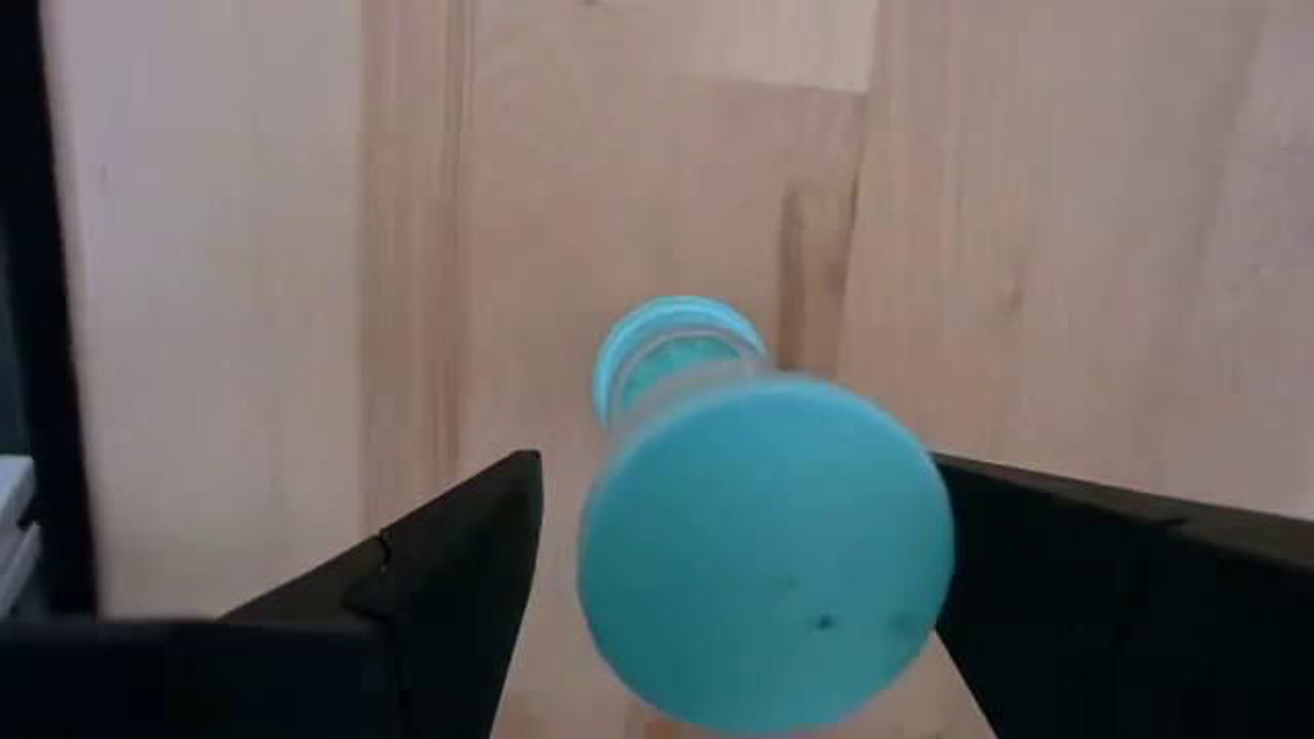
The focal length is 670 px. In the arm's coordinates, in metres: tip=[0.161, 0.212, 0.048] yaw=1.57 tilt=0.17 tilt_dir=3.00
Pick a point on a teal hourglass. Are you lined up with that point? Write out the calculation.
Teal hourglass: pixel (760, 542)
Going straight down, the gripper lands at: (718, 482)
Offset right in the picture ~ 0.000 m
Offset up in the picture ~ 0.008 m (as if seen from straight overhead; perspective puts the point's pixel below the landing spot)
Picture right, in the arm's axes = (cos(yaw), sin(yaw)) = (cos(1.57), sin(1.57)) = (0.001, 1.000)
Picture up, in the arm's axes = (-sin(yaw), cos(yaw)) = (-1.000, 0.001)
Move = offset right * picture right + offset up * picture up = 0.000 * (0.001, 1.000) + 0.008 * (-1.000, 0.001) = (-0.008, 0.000) m
Goal = tip + move = (0.161, 0.212) + (-0.008, 0.000) = (0.153, 0.212) m
Length of the move = sqrt((-0.008)**2 + 0.000**2) = 0.008 m
Lined up (within 0.02 m)? 0.008 < 0.02, so yes
